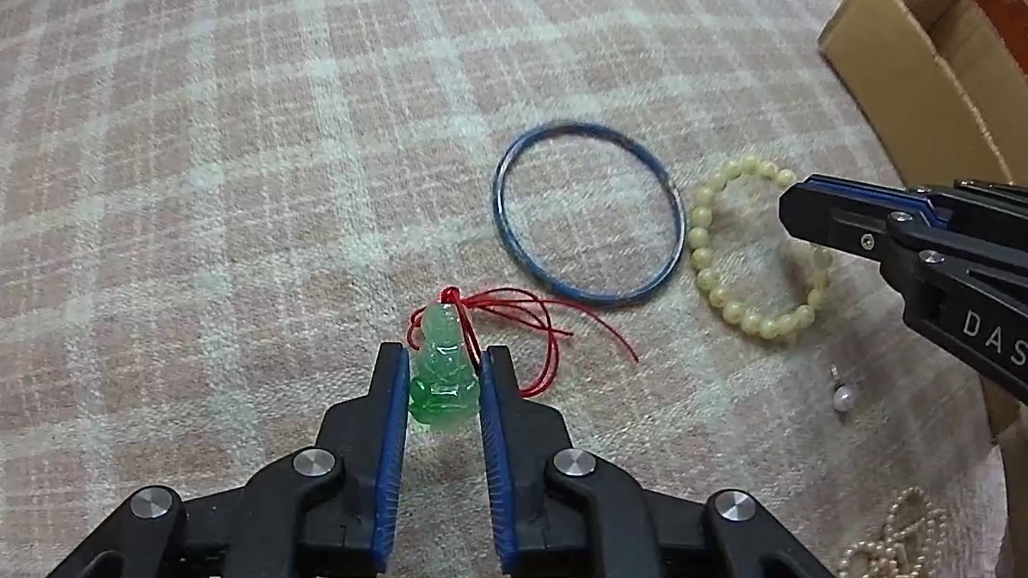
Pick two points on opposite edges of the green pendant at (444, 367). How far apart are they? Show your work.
Physical size ≈ 2.9 cm
Edges: (444, 304), (444, 427)
Size in the image = 427 - 304 = 123 px
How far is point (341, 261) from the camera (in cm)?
15.9
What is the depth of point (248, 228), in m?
0.162
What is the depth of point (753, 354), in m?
0.153
